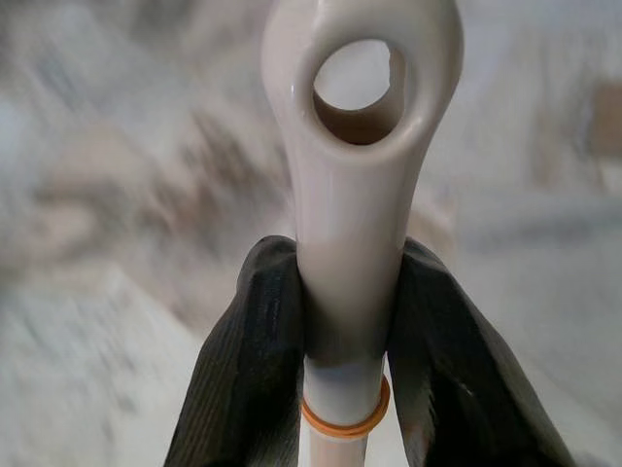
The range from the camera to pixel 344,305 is 3.0 in.
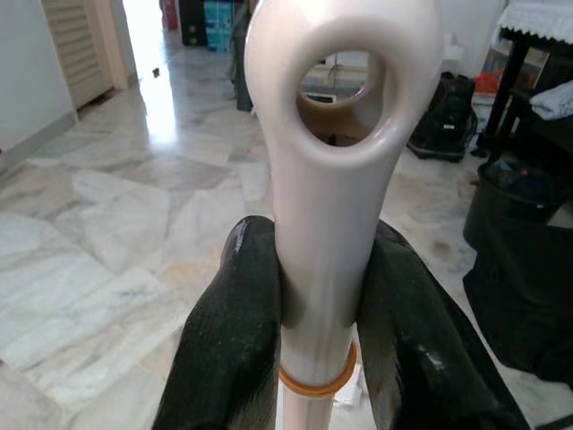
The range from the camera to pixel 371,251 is 3.1 in.
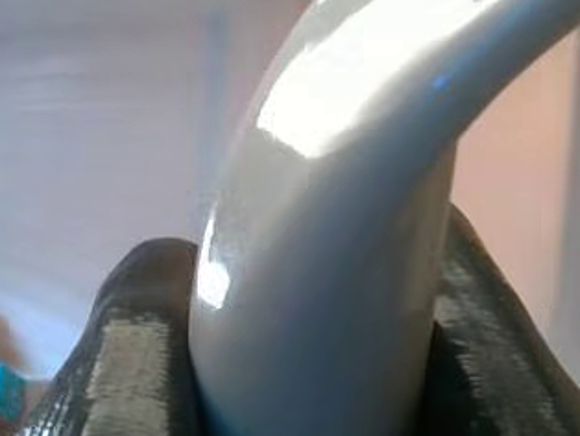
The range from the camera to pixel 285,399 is 2.4 in.
